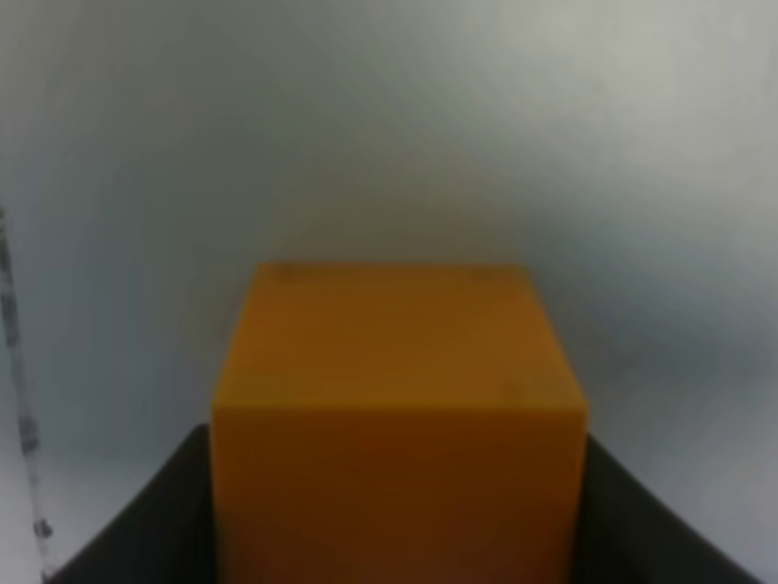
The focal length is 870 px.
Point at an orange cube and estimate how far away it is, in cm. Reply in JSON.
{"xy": [396, 413], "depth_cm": 9.4}
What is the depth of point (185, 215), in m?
0.128
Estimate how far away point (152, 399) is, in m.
0.138
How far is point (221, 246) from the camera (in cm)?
12.9
